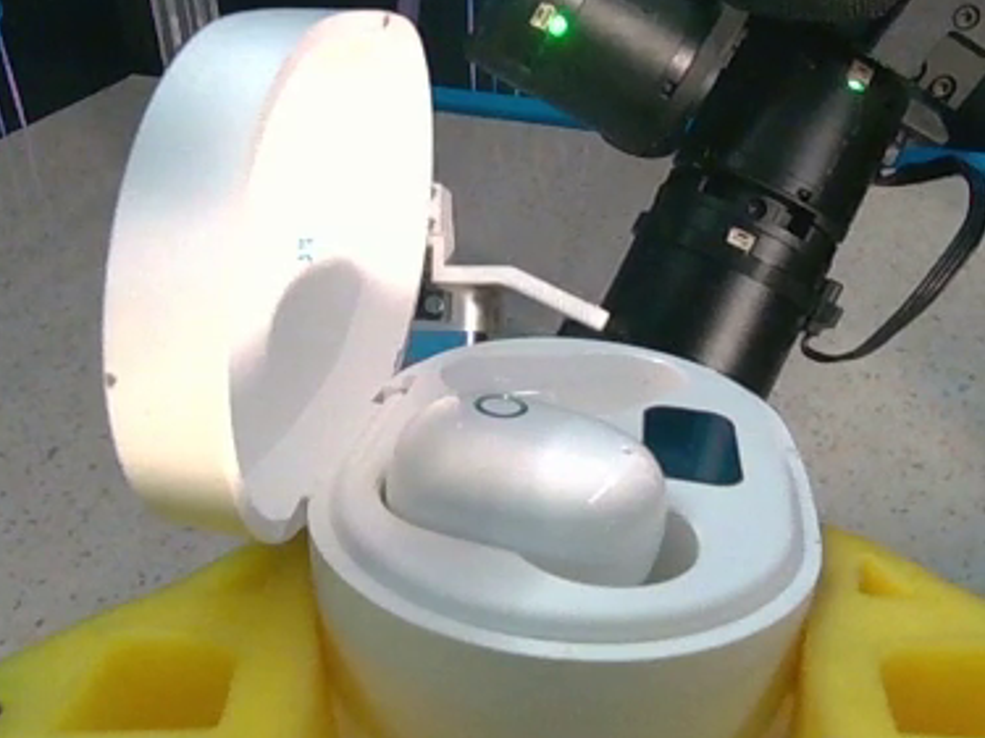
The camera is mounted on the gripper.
On screen, relative to the charging case at pixel <534, 692>, is the earbud up or down? up
Quick one: the earbud wider than 0.022 metres? no
